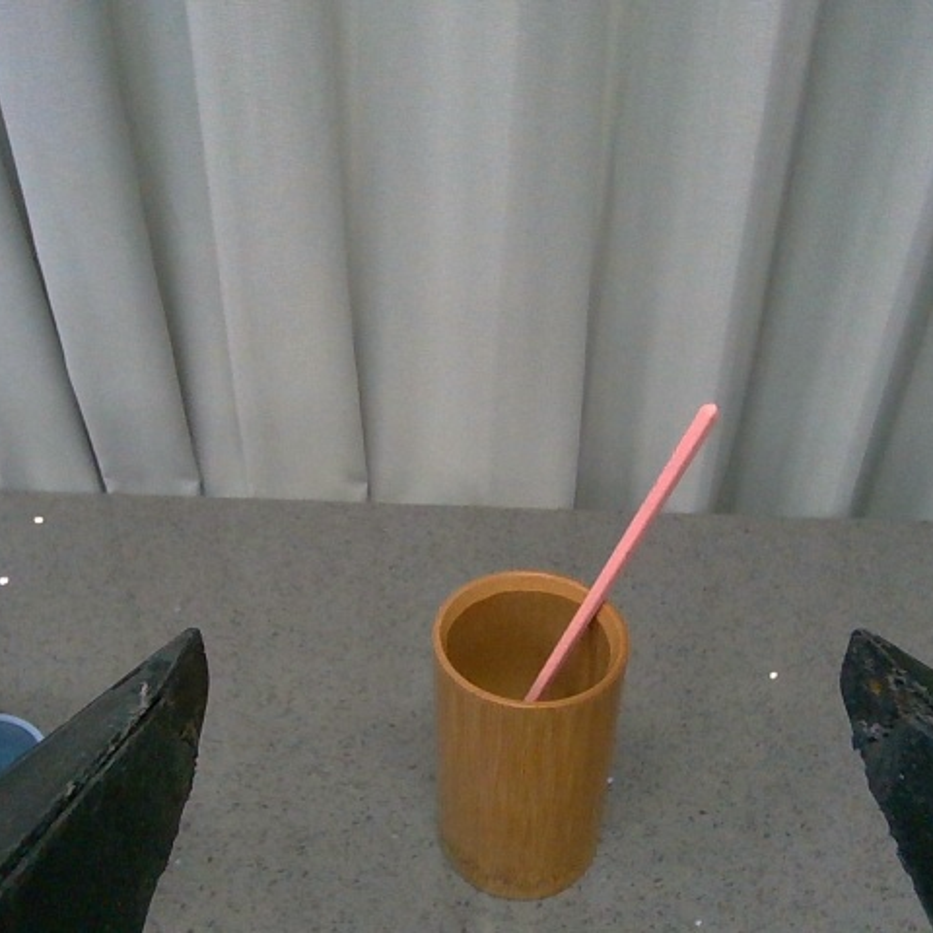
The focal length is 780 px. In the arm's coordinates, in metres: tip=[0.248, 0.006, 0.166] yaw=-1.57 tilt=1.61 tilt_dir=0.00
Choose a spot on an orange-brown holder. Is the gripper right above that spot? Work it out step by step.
Orange-brown holder: at (527, 760)
Spot straight below the gripper: below the picture
Error right in the picture ~ 0.019 m
Error up in the picture ~ 0.138 m
Picture right, in the arm's axes = (cos(yaw), sin(yaw)) = (cos(-1.57), sin(-1.57)) = (0.001, -1.000)
Picture up, in the arm's axes = (-sin(yaw), cos(yaw)) = (1.000, 0.001)
Move = error right * picture right + error up * picture up = 0.019 * (0.001, -1.000) + 0.138 * (1.000, 0.001) = (0.138, -0.019) m
New position = tip + move = (0.248, 0.006) + (0.138, -0.019) = (0.386, -0.013) m
Length of the move = sqrt(0.138**2 + (-0.019)**2) = 0.139 m
Lined up (within 0.02 m)? 0.139 >= 0.02, so no
